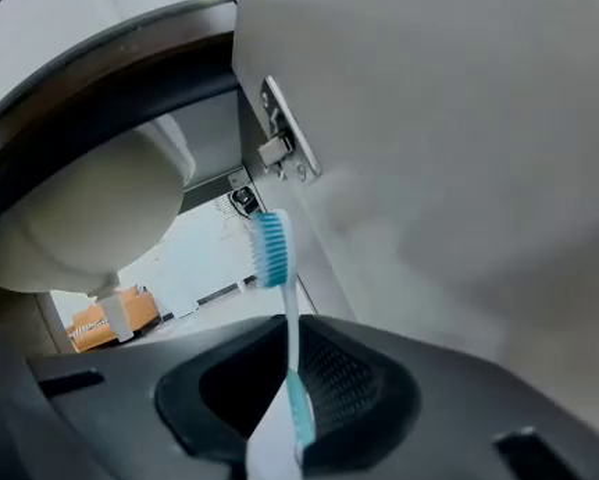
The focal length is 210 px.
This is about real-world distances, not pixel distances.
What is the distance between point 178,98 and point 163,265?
3.085m

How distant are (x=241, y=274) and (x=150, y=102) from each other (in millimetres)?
2640

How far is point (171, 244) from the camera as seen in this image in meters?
2.903

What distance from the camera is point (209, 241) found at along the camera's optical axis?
9.949 feet

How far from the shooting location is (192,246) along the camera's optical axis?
117.12 inches

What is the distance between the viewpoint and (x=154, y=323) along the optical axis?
2644mm

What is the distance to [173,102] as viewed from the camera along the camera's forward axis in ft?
0.396

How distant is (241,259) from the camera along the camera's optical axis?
8.573ft

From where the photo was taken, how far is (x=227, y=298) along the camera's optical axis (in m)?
2.703

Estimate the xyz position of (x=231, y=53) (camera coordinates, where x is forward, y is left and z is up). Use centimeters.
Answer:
(12.2, 5.3, 14.4)

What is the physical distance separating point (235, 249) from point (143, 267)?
1.622 meters

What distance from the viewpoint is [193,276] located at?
2968 millimetres

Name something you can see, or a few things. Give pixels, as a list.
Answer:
- white-and-teal plastic toothbrush [292,337]

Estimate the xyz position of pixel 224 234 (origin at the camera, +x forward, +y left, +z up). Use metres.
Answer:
(2.574, 0.951, 0.060)

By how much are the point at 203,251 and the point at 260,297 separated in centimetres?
145.1
